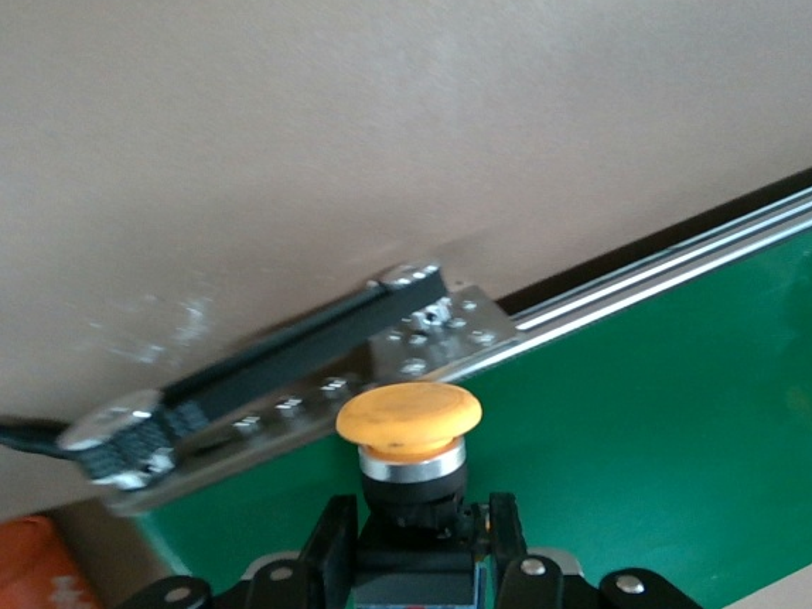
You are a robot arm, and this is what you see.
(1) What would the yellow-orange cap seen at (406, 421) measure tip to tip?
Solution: approximately 3.7 centimeters
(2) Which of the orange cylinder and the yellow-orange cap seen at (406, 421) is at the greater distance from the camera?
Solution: the orange cylinder
